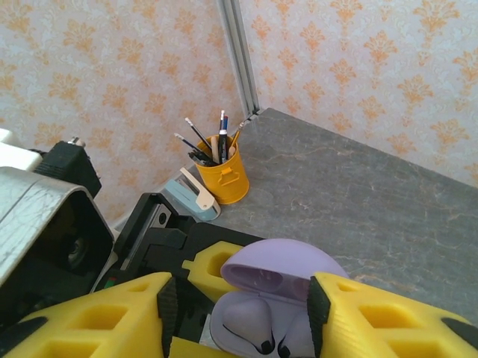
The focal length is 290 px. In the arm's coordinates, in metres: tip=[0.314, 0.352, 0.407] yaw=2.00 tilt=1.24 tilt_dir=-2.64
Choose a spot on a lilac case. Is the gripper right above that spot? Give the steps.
Lilac case: pixel (272, 270)
Going straight down, the gripper lands at: (251, 302)
Error right in the picture ~ 0.011 m
Error up in the picture ~ 0.004 m
Picture right, in the arm's axes = (cos(yaw), sin(yaw)) = (cos(2.00), sin(2.00)) = (-0.416, 0.909)
Picture up, in the arm's axes = (-sin(yaw), cos(yaw)) = (-0.909, -0.416)
Move = error right * picture right + error up * picture up = 0.011 * (-0.416, 0.909) + 0.004 * (-0.909, -0.416) = (-0.008, 0.008) m
New position = tip + move = (0.314, 0.352) + (-0.008, 0.008) = (0.306, 0.360) m
Length of the move = sqrt((-0.008)**2 + 0.008**2) = 0.011 m
Lined up (within 0.02 m)? 0.011 < 0.02, so yes
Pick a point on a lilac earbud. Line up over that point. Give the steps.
Lilac earbud: pixel (248, 318)
Going straight down, the gripper lands at: (251, 302)
Error right in the picture ~ -0.002 m
Error up in the picture ~ -0.006 m
Picture right, in the arm's axes = (cos(yaw), sin(yaw)) = (cos(2.00), sin(2.00)) = (-0.416, 0.909)
Picture up, in the arm's axes = (-sin(yaw), cos(yaw)) = (-0.909, -0.416)
Move = error right * picture right + error up * picture up = -0.002 * (-0.416, 0.909) + (-0.006) * (-0.909, -0.416) = (0.006, 0.001) m
New position = tip + move = (0.314, 0.352) + (0.006, 0.001) = (0.320, 0.353) m
Length of the move = sqrt(0.006**2 + 0.001**2) = 0.006 m
Lined up to begin with (within 0.02 m)? 0.006 < 0.02, so yes
